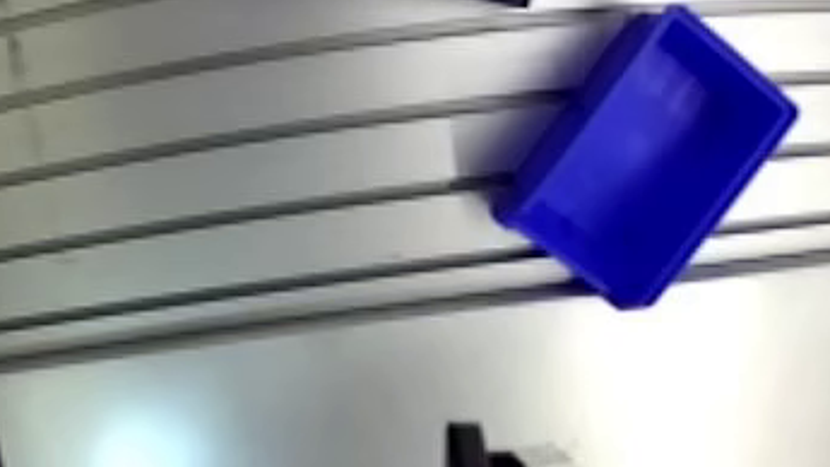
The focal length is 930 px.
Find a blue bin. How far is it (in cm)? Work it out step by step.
Location: (665, 136)
Endpoints: (572, 99), (724, 213)
Apparent span = sqrt((724 - 572)^2 + (213 - 99)^2) = 190 px
Real span ≈ 11.3 cm
Distance = focal length * real span / apparent span = 930 * 11.3 / 190 = 55.3 cm
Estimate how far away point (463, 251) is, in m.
0.597
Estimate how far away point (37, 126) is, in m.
0.555
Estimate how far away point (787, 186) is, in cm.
58.5
